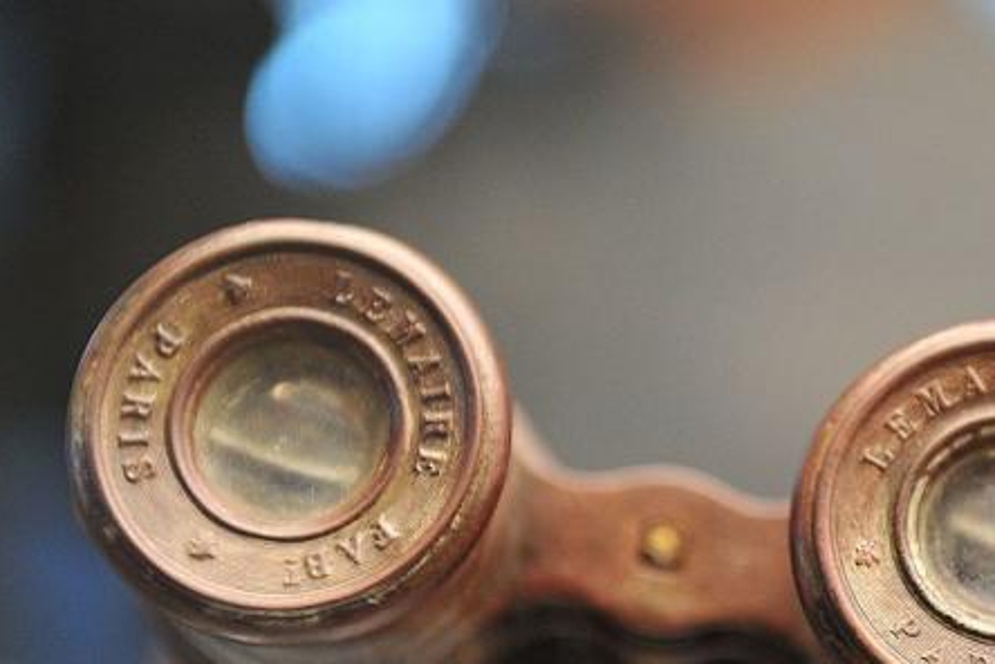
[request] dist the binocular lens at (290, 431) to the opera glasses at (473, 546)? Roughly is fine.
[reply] Around 0.02 m, point to point.
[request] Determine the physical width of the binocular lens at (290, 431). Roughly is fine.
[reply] Something like 0.02 m.
